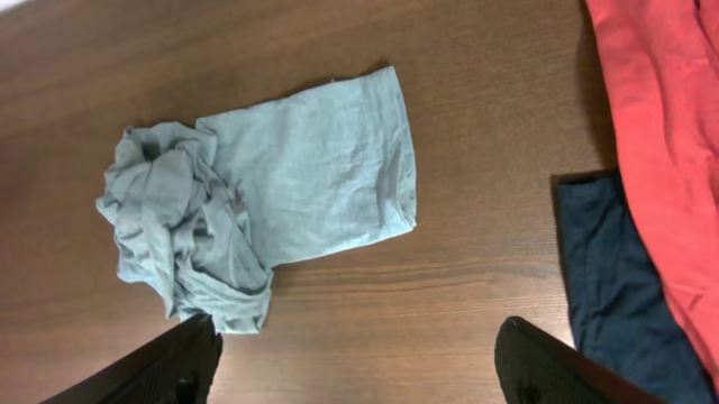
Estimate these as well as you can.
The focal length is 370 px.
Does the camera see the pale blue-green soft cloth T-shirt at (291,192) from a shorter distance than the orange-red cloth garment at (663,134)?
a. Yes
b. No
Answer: b.
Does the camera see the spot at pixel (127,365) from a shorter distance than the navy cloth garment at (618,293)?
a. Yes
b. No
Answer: a.
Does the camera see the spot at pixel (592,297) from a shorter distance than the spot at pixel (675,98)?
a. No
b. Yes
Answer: a.
